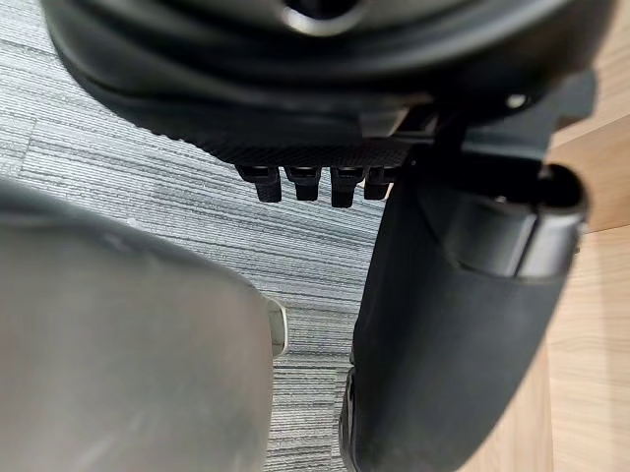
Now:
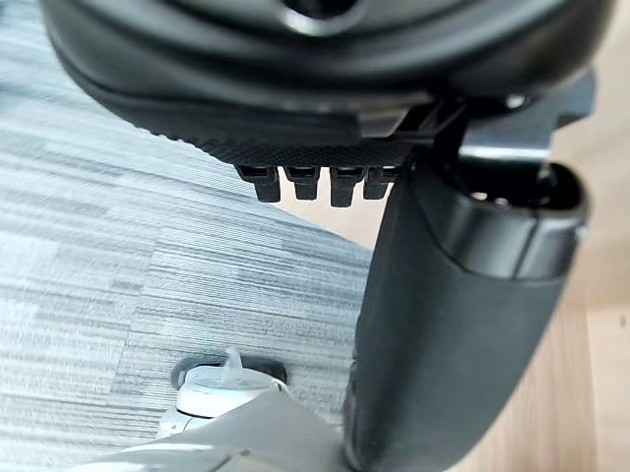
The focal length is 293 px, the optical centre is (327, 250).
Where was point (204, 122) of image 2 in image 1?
on the gripper
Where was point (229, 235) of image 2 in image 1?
[141, 139]
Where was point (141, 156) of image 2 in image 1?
[12, 26]
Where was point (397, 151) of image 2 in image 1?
on the gripper
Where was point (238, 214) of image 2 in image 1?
hidden
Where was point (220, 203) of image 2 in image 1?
hidden
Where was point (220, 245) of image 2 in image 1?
[128, 151]
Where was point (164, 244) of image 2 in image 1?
[43, 143]
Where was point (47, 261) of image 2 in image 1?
out of view
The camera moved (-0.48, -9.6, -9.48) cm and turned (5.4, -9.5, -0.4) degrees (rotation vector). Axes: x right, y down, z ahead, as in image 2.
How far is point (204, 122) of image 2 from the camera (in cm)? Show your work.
Same point in image 1: it moves with the camera, so can't triangulate
Estimated depth ≈ 5.2 cm
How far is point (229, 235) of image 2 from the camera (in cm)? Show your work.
Same point in image 1: (141, 139)
Lens distortion: small
Corrected for the turn = (141, 139) rotated by (-5.4, 9.5, 0.4) degrees = (208, 176)
Disparity in y = 176 - 235 = -59 px
Pixels from centre = 176 - 250 = -74 px
Depth = (focal length × move down - pixels from centre × move ahead) / disparity = (293 × (-9.6) - (-74) × (-9.48)) / (-59) = (-2812.8 - 701.52) / (-59) = -3514.32 / (-59) = 59.6 cm
